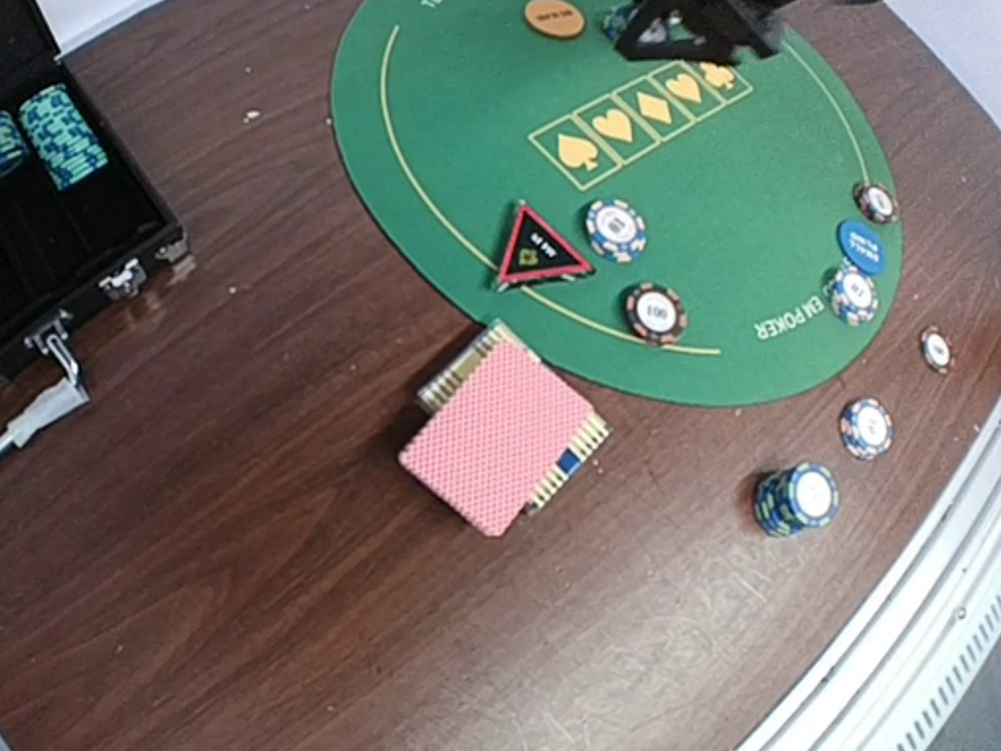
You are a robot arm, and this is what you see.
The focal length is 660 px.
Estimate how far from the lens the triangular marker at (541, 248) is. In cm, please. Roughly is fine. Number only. 39
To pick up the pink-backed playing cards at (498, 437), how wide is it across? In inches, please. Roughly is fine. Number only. 4
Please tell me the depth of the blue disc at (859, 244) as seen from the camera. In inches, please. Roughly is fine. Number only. 17
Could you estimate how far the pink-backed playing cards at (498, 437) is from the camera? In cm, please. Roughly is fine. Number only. 34
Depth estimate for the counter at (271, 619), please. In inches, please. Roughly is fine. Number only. 14
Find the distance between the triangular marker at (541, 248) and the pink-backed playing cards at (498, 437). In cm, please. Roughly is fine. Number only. 13
